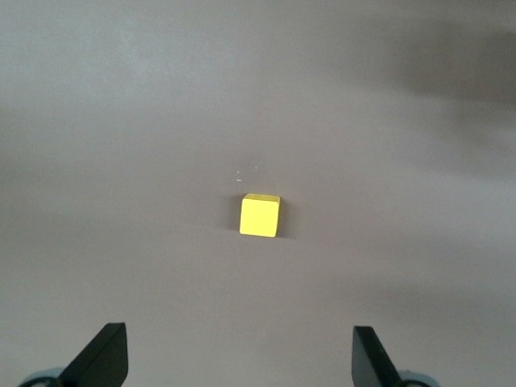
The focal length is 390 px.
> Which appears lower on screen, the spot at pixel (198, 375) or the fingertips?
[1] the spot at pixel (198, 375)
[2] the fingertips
1
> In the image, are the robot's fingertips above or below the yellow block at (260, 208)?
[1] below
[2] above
1
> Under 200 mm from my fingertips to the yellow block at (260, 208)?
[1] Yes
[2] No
2
